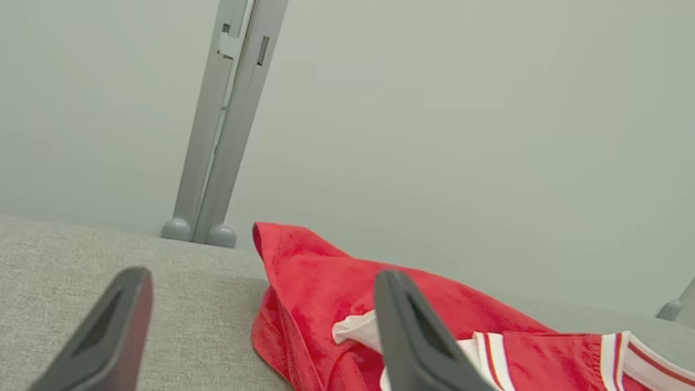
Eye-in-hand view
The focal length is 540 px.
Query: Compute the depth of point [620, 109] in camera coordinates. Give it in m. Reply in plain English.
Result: The camera sees point [620, 109] at a depth of 0.921 meters.
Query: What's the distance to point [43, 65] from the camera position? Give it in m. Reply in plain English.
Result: The distance between the lens and point [43, 65] is 0.588 meters.
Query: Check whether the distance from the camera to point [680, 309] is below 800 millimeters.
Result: No
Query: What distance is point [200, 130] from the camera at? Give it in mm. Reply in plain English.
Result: Point [200, 130] appears at a camera distance of 690 millimeters.
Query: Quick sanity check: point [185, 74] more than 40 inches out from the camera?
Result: No
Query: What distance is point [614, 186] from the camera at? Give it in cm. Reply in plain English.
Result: Relative to the camera, point [614, 186] sits at a depth of 99.1 centimeters.
